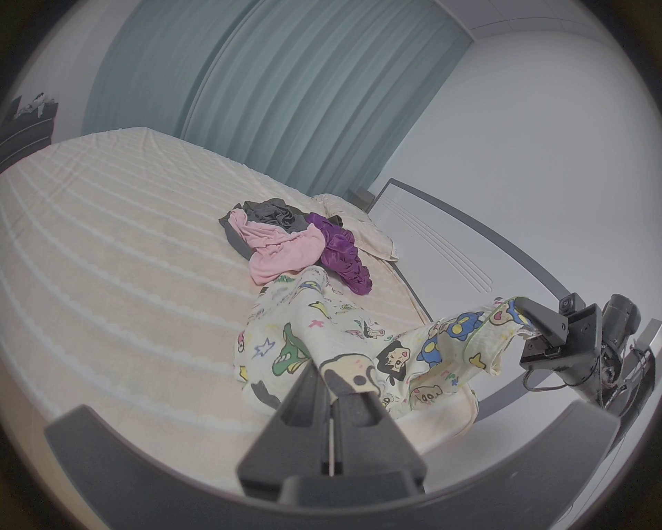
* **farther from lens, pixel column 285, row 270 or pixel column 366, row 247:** pixel column 366, row 247
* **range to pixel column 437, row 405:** 13.8 inches
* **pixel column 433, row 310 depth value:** 26.7 inches
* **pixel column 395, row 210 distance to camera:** 45.1 inches
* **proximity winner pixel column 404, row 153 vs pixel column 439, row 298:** pixel column 439, row 298
